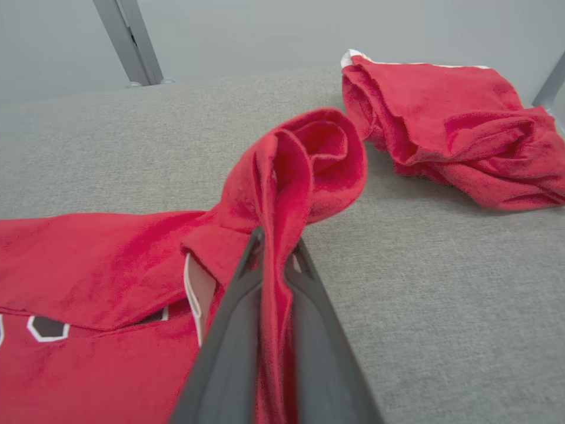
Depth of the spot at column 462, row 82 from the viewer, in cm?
~23.7 centimetres
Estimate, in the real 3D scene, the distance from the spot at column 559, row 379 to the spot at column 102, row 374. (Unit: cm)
~22.8 centimetres
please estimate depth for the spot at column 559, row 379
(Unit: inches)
~5.7 inches
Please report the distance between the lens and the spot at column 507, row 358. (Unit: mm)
~151 millimetres
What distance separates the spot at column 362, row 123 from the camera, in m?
~0.205 metres
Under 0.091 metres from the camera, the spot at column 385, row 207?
no
